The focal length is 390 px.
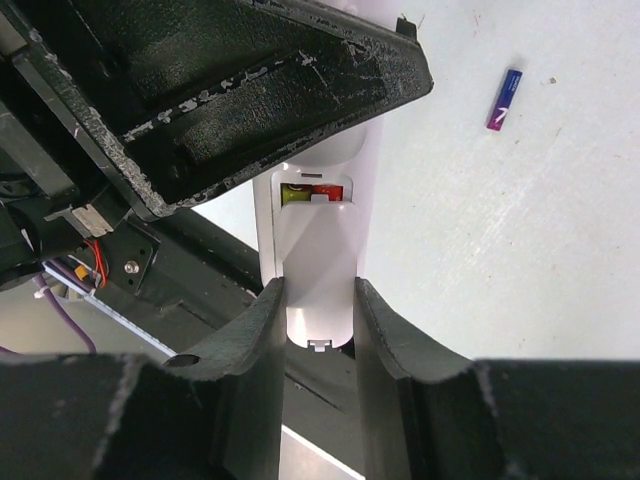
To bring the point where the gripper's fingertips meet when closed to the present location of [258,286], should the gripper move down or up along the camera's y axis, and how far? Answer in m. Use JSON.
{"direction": "down", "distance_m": 0.027}

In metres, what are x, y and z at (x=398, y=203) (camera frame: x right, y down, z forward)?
(0.063, -0.033, 0.332)

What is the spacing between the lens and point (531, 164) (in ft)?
0.982

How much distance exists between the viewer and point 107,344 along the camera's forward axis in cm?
45.9

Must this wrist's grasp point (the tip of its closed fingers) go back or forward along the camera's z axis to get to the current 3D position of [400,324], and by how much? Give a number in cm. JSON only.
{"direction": "back", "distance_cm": 5.3}

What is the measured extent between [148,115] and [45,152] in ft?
0.087

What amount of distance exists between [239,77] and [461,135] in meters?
0.247

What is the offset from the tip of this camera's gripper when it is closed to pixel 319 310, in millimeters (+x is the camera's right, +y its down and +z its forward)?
(-1, 9, 2)

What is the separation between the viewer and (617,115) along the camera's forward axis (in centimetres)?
27.7

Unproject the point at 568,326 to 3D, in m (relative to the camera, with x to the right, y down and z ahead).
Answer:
(0.207, 0.071, 0.329)

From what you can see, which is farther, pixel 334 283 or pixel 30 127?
pixel 334 283

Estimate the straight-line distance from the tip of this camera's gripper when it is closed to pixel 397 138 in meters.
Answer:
0.205

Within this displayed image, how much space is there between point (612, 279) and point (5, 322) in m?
0.660

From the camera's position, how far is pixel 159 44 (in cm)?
9.5

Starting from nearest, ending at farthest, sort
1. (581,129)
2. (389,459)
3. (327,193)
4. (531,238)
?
(389,459)
(327,193)
(581,129)
(531,238)

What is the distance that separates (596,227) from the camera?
0.302m

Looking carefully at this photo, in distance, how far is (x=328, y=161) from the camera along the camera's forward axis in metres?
0.125

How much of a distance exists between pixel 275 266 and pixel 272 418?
69 mm

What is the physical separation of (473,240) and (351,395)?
199mm

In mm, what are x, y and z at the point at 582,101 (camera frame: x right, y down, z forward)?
(187, -102, 279)

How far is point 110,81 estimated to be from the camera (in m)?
0.096

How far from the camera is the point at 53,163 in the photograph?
9.8 cm

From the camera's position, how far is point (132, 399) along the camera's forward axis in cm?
3.3

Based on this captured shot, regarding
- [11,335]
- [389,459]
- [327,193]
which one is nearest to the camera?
[389,459]

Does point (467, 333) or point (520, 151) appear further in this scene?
point (467, 333)

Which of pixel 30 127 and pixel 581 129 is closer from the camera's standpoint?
pixel 30 127

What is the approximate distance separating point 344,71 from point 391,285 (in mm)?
275
